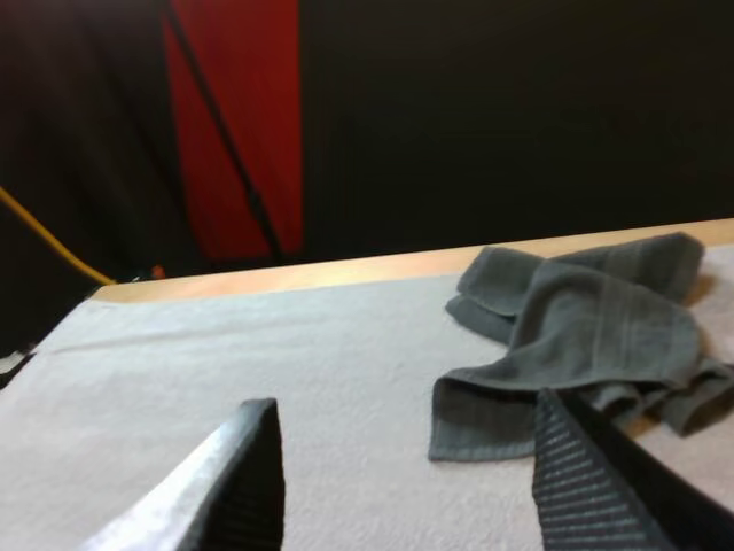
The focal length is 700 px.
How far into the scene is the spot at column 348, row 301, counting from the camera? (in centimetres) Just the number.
77.7

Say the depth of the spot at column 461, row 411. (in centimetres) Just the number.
56.8

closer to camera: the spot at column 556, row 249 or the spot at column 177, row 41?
spot at column 556, row 249

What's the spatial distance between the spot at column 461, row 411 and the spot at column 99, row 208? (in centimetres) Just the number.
111.5

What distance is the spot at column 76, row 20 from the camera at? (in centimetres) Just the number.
133.4

